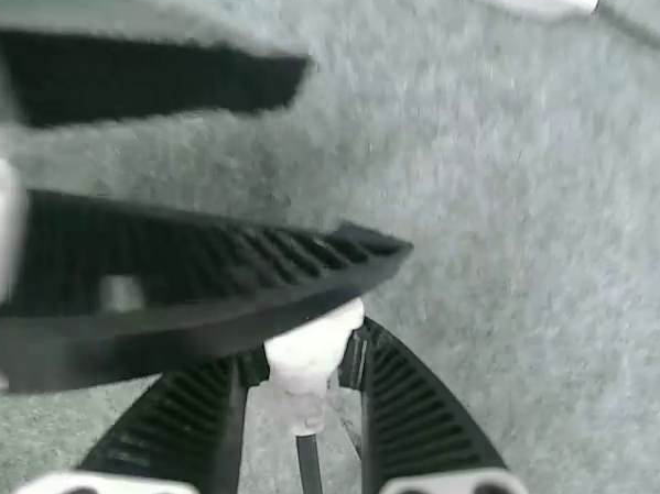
- Give me the depth of the white two-prong plug at x=302, y=386. (in cm) Digits only.
= 12.0
- Give me the depth of the surface at x=386, y=153. (in cm) Digits only.
= 24.3
- Give me the depth of the surface at x=207, y=491. (in cm) Digits only.
= 7.8
- Give me the depth of the surface at x=490, y=194. (in cm) Digits only.
= 25.6
- Give me the depth of the surface at x=163, y=150. (in cm) Digits only.
= 22.3
- Give me the depth of the surface at x=307, y=7. (in cm) Digits only.
= 22.5
- Depth reading at the surface at x=157, y=57 (cm)? Digits only.
= 10.4
- In this picture, how far from the camera is the surface at x=261, y=484 (cm)? Digits only.
= 26.3
